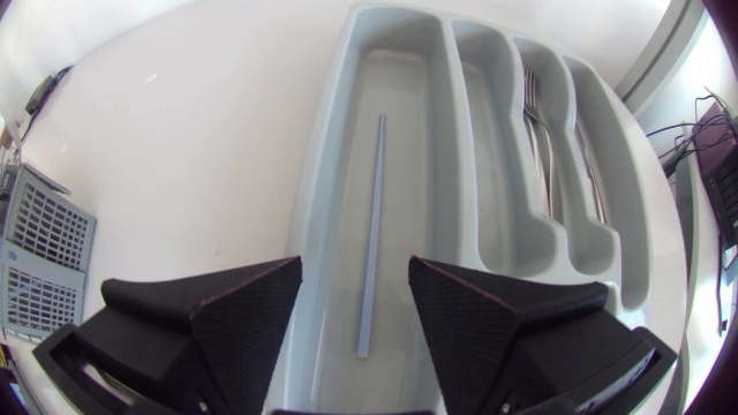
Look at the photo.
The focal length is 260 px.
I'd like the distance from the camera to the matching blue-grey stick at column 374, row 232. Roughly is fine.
7 in
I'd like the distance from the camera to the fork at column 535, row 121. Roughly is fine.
8 in
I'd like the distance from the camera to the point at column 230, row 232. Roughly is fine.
7 in
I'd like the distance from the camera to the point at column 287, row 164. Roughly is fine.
8 in
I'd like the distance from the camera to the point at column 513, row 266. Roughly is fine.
6 in
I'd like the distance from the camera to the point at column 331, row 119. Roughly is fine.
6 in
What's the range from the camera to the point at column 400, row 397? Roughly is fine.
5 in
